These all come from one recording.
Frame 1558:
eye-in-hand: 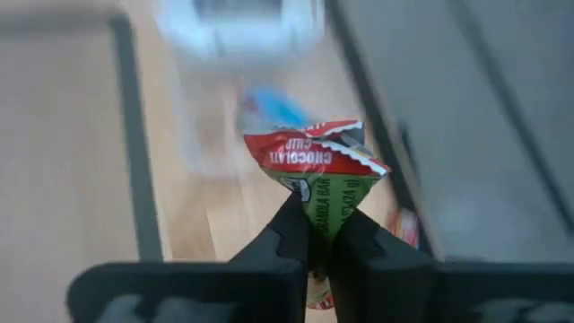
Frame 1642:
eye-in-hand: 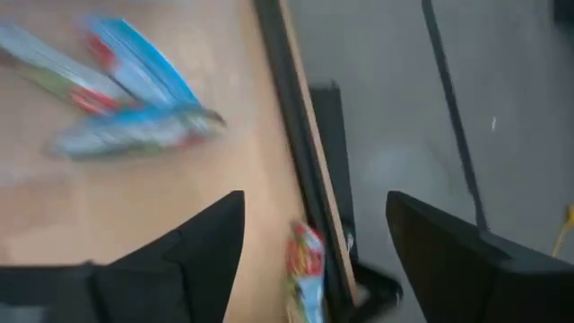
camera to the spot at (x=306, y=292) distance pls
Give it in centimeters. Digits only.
27.7
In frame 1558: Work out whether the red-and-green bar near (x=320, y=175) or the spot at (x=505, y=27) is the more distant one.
spot at (x=505, y=27)
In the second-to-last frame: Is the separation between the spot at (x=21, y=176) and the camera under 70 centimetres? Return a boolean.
True
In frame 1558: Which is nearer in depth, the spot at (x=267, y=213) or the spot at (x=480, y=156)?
spot at (x=267, y=213)
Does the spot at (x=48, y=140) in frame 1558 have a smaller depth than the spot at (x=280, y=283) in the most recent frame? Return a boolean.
False
